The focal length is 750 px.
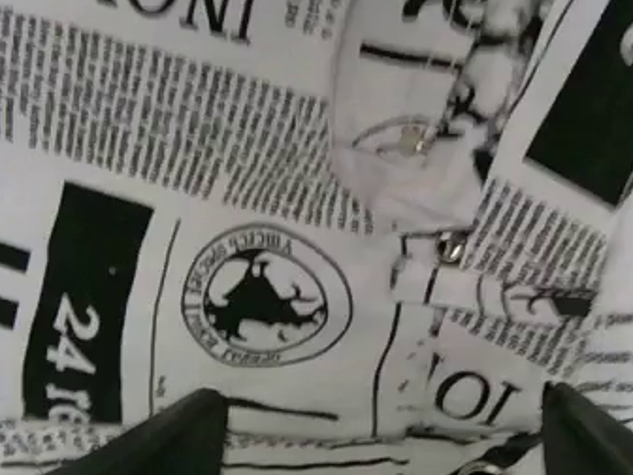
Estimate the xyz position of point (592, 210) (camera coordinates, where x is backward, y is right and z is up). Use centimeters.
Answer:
(-21.0, 8.0, 0.8)

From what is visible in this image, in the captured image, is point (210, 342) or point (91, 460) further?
point (210, 342)

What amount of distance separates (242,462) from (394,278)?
7.9 centimetres

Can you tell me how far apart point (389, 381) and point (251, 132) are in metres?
0.086

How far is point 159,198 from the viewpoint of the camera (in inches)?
9.34

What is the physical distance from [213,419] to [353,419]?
99 millimetres

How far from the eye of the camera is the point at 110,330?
0.804 feet

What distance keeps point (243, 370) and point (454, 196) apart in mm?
85

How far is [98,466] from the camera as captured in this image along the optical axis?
0.102 m

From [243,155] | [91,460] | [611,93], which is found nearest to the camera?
[91,460]

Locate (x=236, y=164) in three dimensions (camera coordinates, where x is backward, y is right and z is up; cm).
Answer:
(-23.1, -2.3, 2.1)

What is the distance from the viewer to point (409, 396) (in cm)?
22.7

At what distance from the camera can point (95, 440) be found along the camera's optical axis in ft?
0.822

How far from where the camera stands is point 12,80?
0.798 ft

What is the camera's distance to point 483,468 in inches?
8.79

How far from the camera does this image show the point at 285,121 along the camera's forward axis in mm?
227

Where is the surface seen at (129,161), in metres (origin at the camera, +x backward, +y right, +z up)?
(-0.238, -0.056, 0.023)

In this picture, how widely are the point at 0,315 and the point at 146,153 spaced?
7.3cm

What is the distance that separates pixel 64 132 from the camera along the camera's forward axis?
0.242 m

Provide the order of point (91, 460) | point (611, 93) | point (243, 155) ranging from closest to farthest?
point (91, 460), point (611, 93), point (243, 155)

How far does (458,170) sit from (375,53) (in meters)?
0.041

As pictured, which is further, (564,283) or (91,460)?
(564,283)

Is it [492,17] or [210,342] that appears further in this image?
[210,342]
